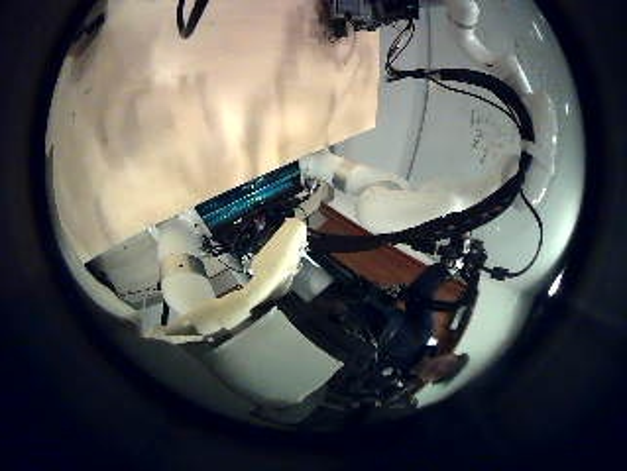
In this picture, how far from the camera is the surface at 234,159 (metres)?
0.252 metres
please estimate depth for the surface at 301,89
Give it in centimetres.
21.7 centimetres
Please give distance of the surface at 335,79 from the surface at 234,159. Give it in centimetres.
34.7 centimetres
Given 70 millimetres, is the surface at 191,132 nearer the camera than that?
No
